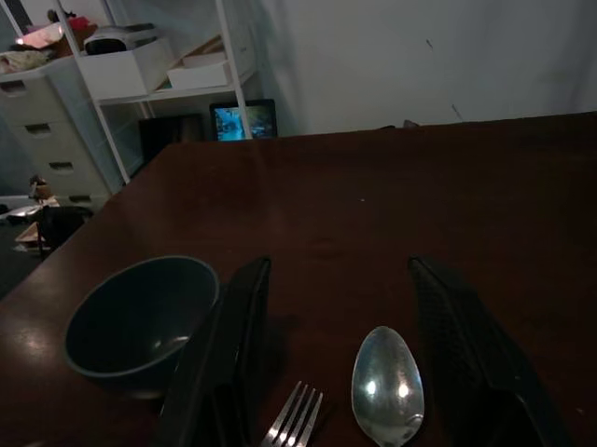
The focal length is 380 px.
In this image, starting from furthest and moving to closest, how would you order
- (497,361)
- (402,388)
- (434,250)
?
(434,250), (402,388), (497,361)

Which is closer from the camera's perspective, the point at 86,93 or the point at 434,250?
the point at 434,250

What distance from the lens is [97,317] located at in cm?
26.7

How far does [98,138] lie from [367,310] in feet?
4.879

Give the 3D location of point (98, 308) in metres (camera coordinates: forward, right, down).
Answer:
(0.269, -0.143, 0.066)

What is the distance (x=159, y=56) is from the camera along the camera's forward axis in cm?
139.7

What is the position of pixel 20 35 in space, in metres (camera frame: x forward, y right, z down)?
(1.631, -1.195, -0.767)

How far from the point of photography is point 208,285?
283mm

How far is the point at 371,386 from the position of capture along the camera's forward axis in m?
0.239

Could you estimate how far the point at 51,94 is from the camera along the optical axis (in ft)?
4.251

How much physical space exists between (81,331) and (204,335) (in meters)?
0.224

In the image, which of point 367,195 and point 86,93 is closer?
point 367,195

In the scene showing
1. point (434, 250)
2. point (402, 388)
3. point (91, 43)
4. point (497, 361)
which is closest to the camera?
point (497, 361)

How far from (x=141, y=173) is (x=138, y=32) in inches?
37.70

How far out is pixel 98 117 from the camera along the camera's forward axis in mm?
1481

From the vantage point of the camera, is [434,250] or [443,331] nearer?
[443,331]

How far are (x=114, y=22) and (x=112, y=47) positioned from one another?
0.310m

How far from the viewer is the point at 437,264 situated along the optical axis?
0.097 meters

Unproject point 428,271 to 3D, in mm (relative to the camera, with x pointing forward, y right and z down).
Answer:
(93, 31, 14)

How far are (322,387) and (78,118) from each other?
147.5 cm

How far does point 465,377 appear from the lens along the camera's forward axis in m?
0.070

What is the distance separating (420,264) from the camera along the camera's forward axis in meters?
0.100

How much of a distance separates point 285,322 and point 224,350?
236 millimetres
